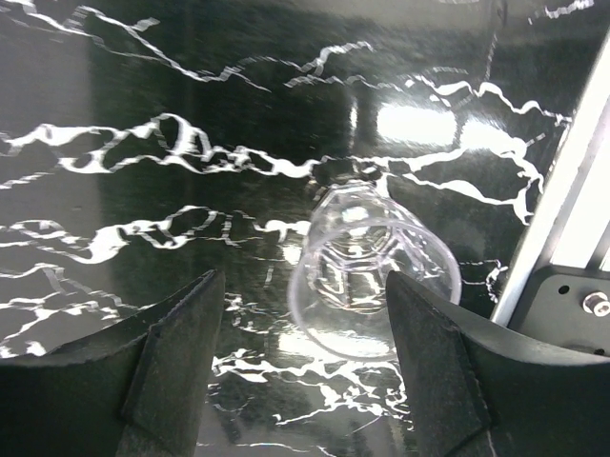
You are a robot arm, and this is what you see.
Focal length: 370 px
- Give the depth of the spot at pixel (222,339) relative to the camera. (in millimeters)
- 238 millimeters or so.
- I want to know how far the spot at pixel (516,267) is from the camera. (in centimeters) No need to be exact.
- Looks like 21 centimeters.
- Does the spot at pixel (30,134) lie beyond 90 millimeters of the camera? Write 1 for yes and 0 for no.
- 1
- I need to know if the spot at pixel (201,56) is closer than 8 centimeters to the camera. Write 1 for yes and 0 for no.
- 0
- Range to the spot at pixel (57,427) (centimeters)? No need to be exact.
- I'd say 5 centimeters.
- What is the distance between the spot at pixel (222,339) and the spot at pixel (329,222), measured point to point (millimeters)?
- I get 107 millimeters.
